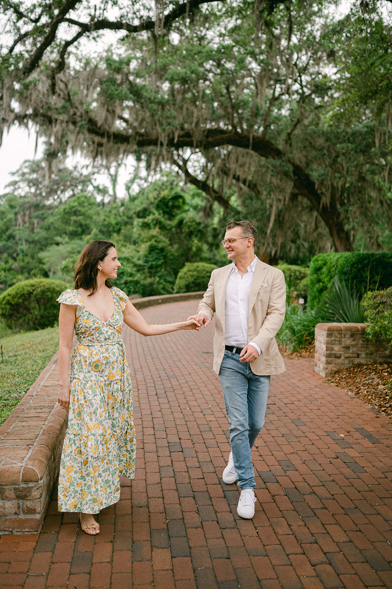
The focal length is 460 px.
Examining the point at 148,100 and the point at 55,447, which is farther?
the point at 148,100

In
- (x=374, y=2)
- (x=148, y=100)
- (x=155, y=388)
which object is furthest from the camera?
(x=148, y=100)

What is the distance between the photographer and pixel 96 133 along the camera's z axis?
44.2 feet

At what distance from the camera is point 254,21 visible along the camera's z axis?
1016 cm

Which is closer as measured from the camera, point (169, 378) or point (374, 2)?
point (169, 378)

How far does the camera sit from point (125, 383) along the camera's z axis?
10.1 feet

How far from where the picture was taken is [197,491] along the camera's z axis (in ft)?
11.2

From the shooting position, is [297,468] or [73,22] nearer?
[297,468]

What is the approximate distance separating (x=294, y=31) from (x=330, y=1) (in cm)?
207

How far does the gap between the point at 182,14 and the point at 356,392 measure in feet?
27.8

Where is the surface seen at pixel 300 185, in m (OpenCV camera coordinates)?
(3.27, -3.42, 14.42)

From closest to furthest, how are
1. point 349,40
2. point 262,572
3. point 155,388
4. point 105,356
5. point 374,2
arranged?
1. point 262,572
2. point 105,356
3. point 155,388
4. point 374,2
5. point 349,40

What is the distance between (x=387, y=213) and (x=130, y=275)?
10.3m

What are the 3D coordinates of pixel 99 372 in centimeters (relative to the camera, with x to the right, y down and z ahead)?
(-62, 50, 294)

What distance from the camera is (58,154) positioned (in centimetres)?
1423

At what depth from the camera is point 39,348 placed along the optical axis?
870cm

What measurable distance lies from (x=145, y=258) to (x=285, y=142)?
8746mm

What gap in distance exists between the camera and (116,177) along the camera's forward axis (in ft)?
50.9

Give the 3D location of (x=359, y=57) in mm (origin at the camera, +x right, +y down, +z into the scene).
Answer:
(3499, -5068, 9805)

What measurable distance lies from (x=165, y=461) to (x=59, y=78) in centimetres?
1174

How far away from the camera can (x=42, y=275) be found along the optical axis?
35.4 m

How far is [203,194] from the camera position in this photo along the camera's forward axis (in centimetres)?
2575

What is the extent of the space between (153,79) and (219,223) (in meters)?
9.12
